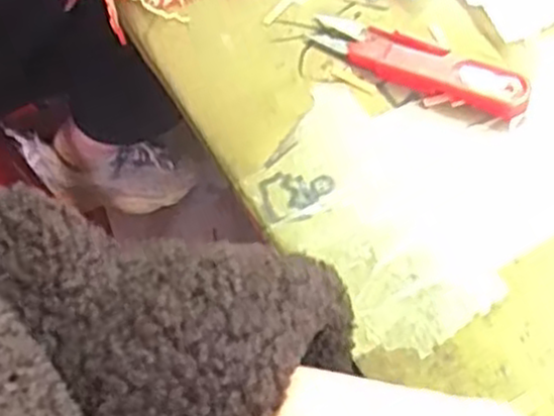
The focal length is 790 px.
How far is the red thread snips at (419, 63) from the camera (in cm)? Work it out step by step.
Endpoints: (314, 32), (528, 106)
True size ≈ 10.3 cm
Apparent size = √((528 - 314)² + (106 - 32)²) = 226 px
Depth = focal length × true size / apparent size = 790 × 10.3 / 226 = 36.0 cm
